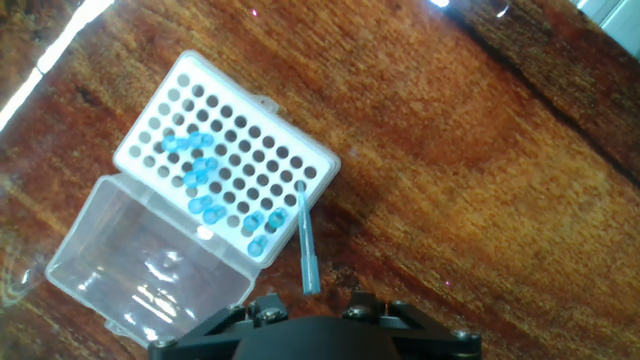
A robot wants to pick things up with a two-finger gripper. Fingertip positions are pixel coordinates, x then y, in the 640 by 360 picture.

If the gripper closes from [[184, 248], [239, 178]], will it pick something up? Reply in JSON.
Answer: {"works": true}

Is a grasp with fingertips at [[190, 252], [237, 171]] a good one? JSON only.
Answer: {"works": true}

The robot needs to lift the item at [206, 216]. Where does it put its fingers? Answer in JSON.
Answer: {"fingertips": [[170, 193], [241, 228]]}

